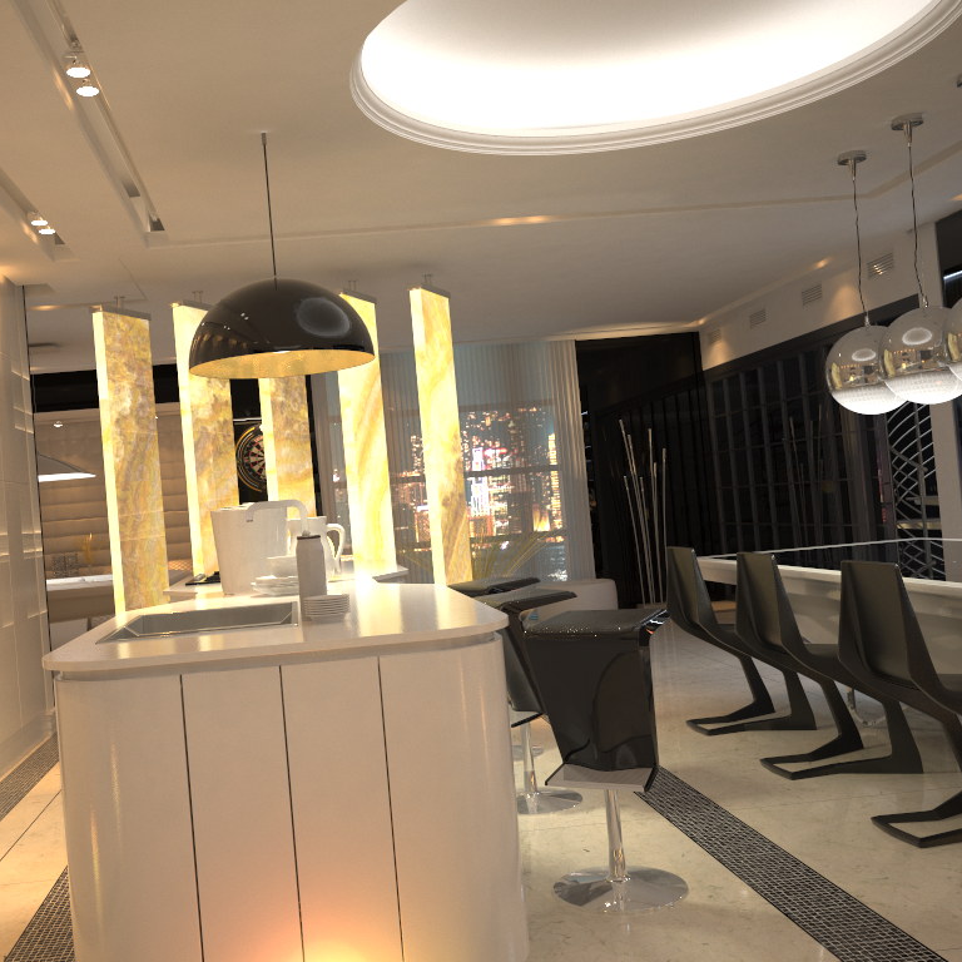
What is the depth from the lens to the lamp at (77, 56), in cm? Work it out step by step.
Opposite edges: (72, 40), (84, 78)
Physical size parallel to the image plane ~ 13.1 cm
Size in the image = sqrt((84 - 72)**2 + (78 - 40)**2) = 40 px
Focal length ~ 1110 px
Depth = focal length * physical size / size in the image = 1110 * 13.1 / 40 = 363.5 cm
